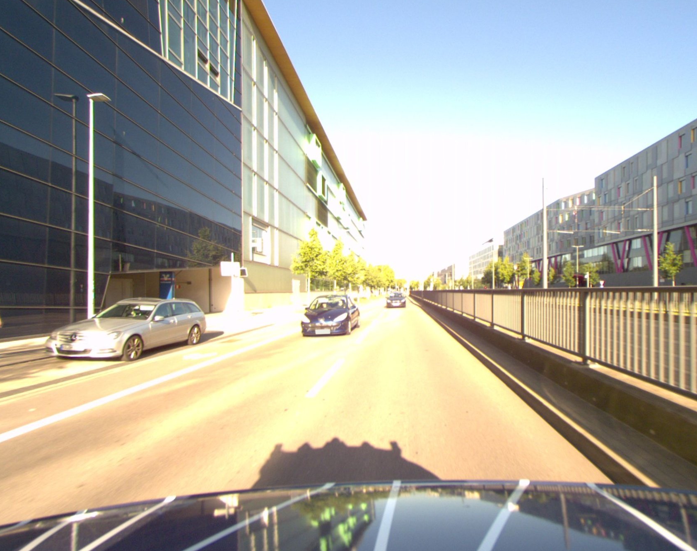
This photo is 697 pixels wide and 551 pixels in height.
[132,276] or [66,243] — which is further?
[132,276]

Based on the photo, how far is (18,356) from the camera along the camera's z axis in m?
10.9

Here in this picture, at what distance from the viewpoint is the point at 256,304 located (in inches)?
1217

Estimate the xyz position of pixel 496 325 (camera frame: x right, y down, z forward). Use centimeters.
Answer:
(377, 125, 898)

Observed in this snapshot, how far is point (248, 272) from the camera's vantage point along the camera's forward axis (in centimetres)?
2846

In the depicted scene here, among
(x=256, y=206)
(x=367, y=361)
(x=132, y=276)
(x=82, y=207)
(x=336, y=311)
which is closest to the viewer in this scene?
(x=367, y=361)

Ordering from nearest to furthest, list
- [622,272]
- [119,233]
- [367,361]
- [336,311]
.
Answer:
[367,361] → [336,311] → [119,233] → [622,272]

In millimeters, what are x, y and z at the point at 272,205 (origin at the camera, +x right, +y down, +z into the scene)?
(-6408, -6101, 35160)

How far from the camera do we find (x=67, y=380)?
859cm

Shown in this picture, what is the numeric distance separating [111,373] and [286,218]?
3106 cm

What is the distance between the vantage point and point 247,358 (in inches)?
404

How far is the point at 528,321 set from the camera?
21.9ft

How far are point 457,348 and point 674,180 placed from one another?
7264 centimetres

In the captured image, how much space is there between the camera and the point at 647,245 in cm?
6429

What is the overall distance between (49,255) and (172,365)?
7.39 metres

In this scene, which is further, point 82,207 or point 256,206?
point 256,206

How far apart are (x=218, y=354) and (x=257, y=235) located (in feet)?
84.3

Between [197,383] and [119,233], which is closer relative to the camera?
[197,383]

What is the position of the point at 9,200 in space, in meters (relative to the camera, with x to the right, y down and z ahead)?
(-9.90, -2.17, 12.82)

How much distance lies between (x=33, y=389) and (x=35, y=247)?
298 inches

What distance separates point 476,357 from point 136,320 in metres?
9.62

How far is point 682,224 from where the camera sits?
5522 centimetres

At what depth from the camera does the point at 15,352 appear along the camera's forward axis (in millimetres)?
11302
